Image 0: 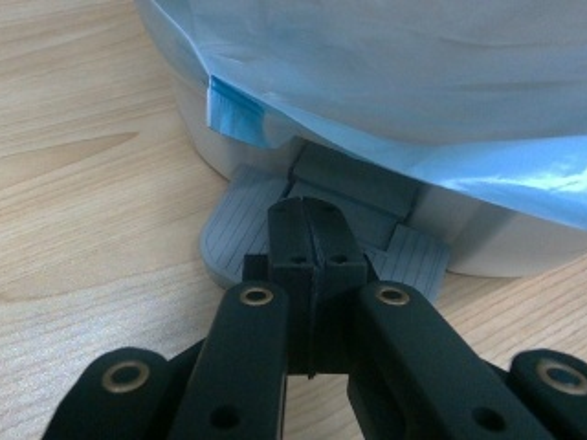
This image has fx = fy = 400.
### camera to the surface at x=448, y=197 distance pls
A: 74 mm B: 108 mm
B: 108 mm

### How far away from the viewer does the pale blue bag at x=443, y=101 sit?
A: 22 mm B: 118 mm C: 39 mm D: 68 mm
D: 68 mm

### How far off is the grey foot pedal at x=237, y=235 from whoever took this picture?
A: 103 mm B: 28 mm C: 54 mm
A: 103 mm

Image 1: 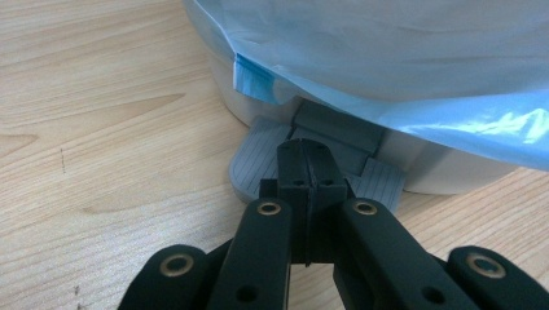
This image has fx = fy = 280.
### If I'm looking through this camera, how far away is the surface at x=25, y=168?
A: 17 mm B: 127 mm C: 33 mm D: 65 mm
B: 127 mm

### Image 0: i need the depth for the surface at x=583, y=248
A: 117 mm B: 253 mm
A: 117 mm

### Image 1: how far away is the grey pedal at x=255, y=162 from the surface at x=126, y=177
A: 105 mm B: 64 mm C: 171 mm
B: 64 mm

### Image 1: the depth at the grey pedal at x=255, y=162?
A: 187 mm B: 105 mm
B: 105 mm

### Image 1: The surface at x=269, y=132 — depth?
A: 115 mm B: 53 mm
A: 115 mm

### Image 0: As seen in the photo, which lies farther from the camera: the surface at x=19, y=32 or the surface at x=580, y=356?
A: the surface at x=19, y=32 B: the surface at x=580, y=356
A: the surface at x=19, y=32

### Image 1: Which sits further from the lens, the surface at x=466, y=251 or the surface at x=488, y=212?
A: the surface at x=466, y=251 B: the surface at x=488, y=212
B: the surface at x=488, y=212

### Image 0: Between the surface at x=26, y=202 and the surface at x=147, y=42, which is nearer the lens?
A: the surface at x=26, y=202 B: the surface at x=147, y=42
A: the surface at x=26, y=202

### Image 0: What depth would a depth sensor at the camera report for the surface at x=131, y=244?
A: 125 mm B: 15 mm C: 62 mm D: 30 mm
A: 125 mm

